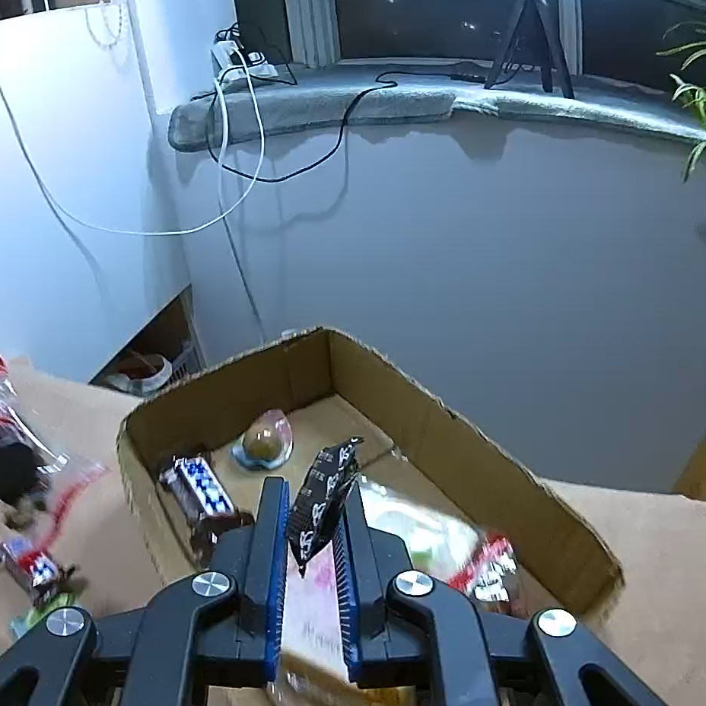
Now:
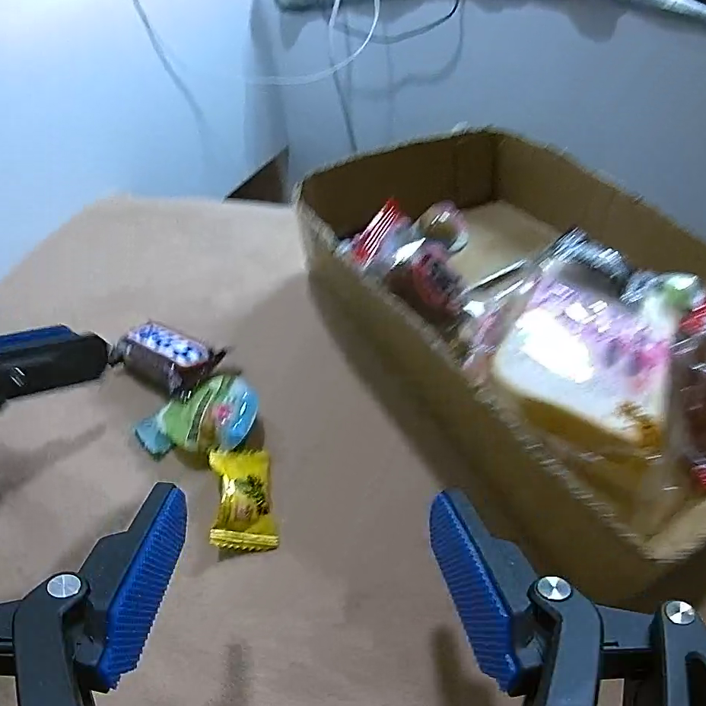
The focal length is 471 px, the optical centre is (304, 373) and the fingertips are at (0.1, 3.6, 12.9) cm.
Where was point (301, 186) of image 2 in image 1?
[126, 423]
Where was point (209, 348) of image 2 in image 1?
[60, 566]
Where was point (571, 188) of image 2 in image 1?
[395, 394]
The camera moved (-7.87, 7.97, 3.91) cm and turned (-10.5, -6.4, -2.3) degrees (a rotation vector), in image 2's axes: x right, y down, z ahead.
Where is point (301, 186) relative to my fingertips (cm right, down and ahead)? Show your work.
Same point in image 1: (126, 423)
Lens distortion: too large to triangulate
Depth by eye ≈ 25.2 cm
Right of the camera ≈ -0.2 cm
Down from the camera ≈ -10.6 cm
From the fingertips = (right, down, depth) − fingertips = (-0.2, -10.6, 25.2) − (0.1, 3.6, 12.9) = (-0.3, -14.2, 12.3) cm
Is that point where the fingertips would close? no
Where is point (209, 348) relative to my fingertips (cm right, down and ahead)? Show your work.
Same point in image 1: (60, 566)
Lens distortion: too large to triangulate
Depth by eye ≈ 24.2 cm
Right of the camera = (x − centre x) × depth ÷ focal length = (209 − 304) × 24.2 ÷ 471 = -4.9 cm
Down from the camera = (y − centre y) × depth ÷ focal length = (348 − 373) × 24.2 ÷ 471 = -1.3 cm
From the fingertips = (right, down, depth) − fingertips = (-4.9, -1.3, 24.2) − (0.1, 3.6, 12.9) = (-5.0, -4.9, 11.3) cm
Is that point where the fingertips would close? no
